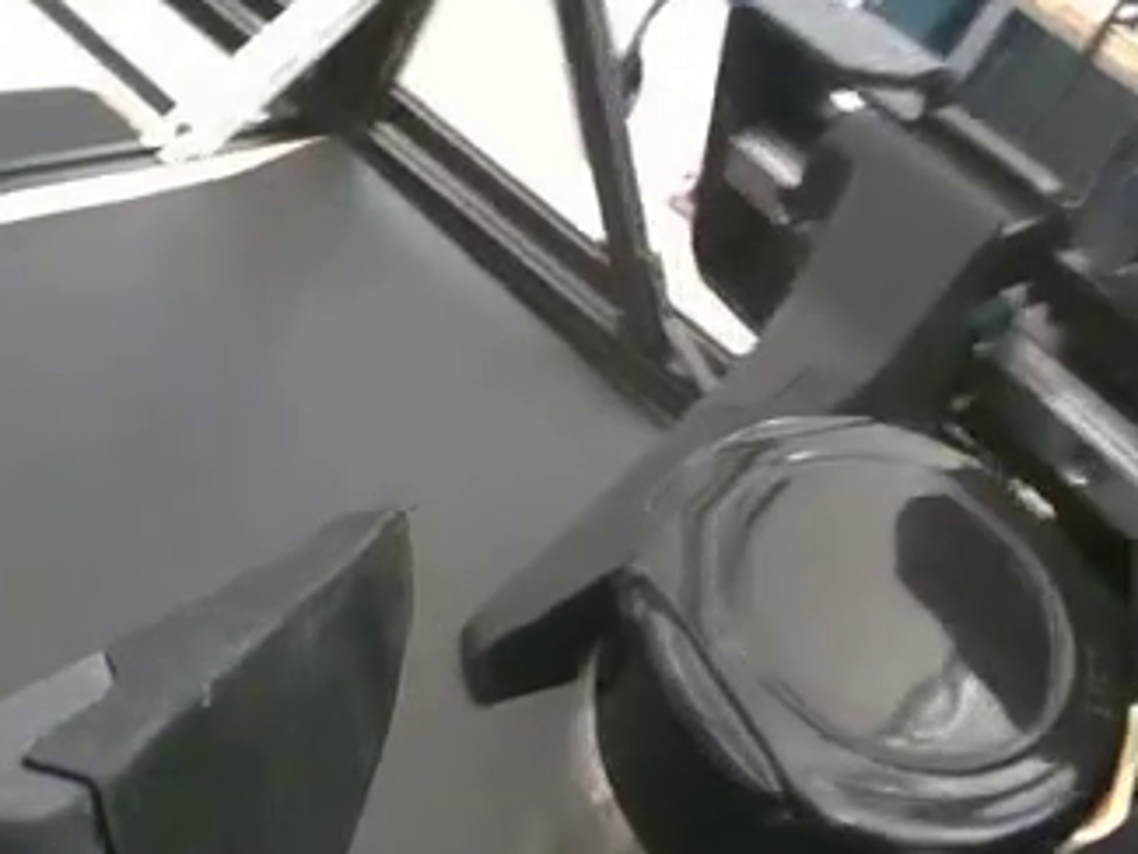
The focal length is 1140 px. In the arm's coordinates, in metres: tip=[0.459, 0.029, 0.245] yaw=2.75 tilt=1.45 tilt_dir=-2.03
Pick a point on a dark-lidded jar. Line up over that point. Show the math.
Dark-lidded jar: at (859, 687)
Going straight down, the gripper lands at: (779, 552)
Error right in the picture ≈ 0.002 m
Error up in the picture ≈ -0.021 m
Picture right, in the arm's axes = (cos(yaw), sin(yaw)) = (cos(2.75), sin(2.75)) = (-0.924, 0.382)
Picture up, in the arm's axes = (-sin(yaw), cos(yaw)) = (-0.382, -0.924)
Move = error right × picture right + error up × picture up = 0.002 × (-0.924, 0.382) + (-0.021) × (-0.382, -0.924) = (0.006, 0.020) m
Target = tip + move = (0.459, 0.029) + (0.006, 0.020) = (0.465, 0.049) m
Length of the move = √(0.006² + 0.020²) = 0.021 m
Lined up before moving (within 0.02 m)? 0.021 ≥ 0.02, so no
